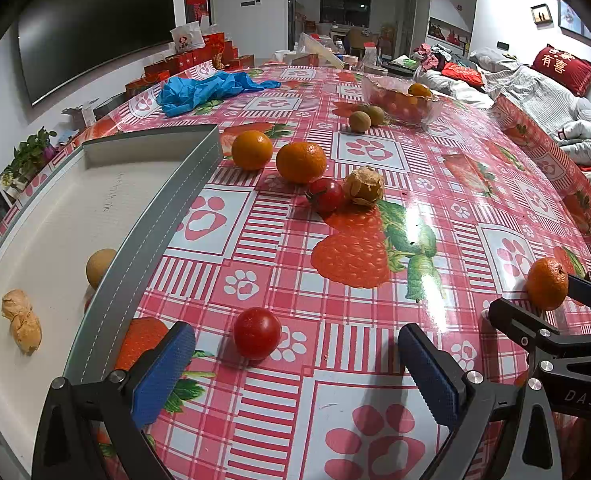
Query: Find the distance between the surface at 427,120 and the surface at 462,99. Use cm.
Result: 152.7 cm or so.
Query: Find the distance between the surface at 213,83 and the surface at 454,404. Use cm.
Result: 44.7 cm or so.
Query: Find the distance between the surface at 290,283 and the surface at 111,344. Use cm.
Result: 10.4 cm or so.
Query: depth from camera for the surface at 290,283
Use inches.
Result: About 5.1 in from the camera.
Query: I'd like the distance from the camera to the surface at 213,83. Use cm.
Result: I'd say 32.3 cm.
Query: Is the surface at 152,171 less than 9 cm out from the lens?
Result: No
